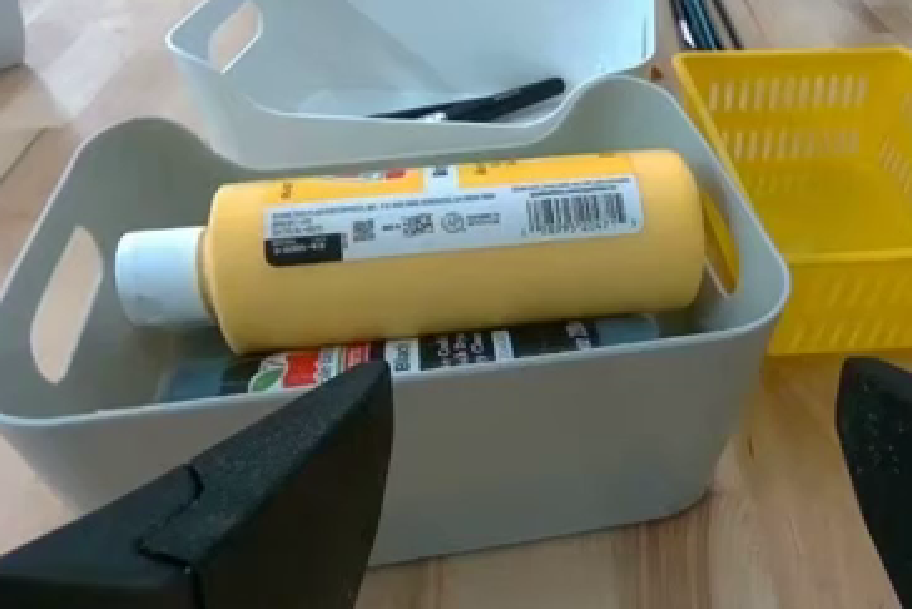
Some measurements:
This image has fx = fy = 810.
Operator: Turn the picture upside down. Is the white cap near (x=156, y=254) now to the left or right of the yellow bottle near (x=484, y=244)?
Robot: Right.
Operator: Starting at the white cap near (x=156, y=254) in the picture, which direction, right or left, leads horizontally to the yellow bottle near (x=484, y=244)?
Robot: Right.
